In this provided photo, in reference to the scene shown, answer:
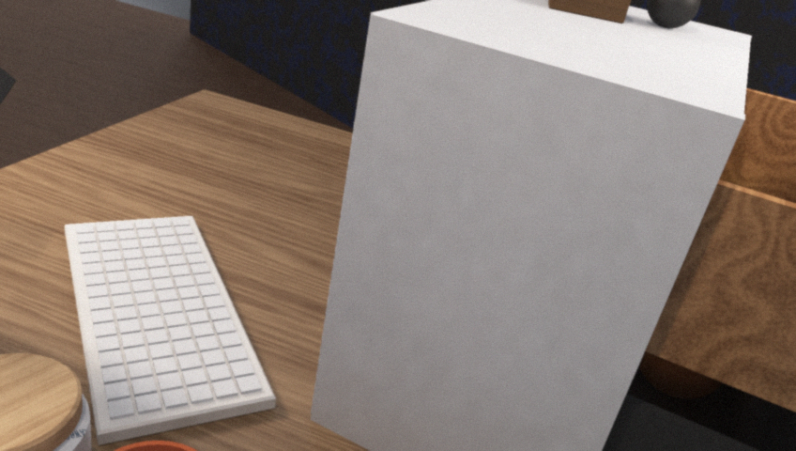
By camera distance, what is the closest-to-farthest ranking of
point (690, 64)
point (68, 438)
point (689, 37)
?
point (68, 438), point (690, 64), point (689, 37)

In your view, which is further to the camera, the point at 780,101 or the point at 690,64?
the point at 780,101

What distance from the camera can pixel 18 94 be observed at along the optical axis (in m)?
3.377

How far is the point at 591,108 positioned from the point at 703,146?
2.29 inches

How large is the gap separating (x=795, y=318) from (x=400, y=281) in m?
0.230

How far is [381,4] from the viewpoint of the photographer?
3.401 meters

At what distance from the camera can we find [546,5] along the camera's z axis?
54.9cm

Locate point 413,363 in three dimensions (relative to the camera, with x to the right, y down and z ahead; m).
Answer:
(0.011, 0.096, 0.474)

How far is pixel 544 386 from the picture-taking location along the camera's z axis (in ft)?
1.422

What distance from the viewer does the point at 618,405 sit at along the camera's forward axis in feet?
1.361

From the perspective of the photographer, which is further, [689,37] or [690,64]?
[689,37]

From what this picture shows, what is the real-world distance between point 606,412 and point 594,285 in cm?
8.6

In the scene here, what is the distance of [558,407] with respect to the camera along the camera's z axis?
43.4 centimetres

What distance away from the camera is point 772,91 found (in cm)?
218.4

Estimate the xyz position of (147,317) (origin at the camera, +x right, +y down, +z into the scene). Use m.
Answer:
(-0.218, 0.080, 0.595)

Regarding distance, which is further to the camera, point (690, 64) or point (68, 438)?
point (690, 64)

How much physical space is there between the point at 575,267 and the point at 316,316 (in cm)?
33.0

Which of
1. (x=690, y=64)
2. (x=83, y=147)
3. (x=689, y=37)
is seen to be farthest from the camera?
(x=83, y=147)

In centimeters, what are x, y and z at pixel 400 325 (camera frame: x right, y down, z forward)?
(0.2, 6.9, 46.8)

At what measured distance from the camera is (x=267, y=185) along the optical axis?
35.14 inches

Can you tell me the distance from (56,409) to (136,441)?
12.9 centimetres

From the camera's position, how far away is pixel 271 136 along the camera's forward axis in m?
1.040

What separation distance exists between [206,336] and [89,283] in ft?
0.423
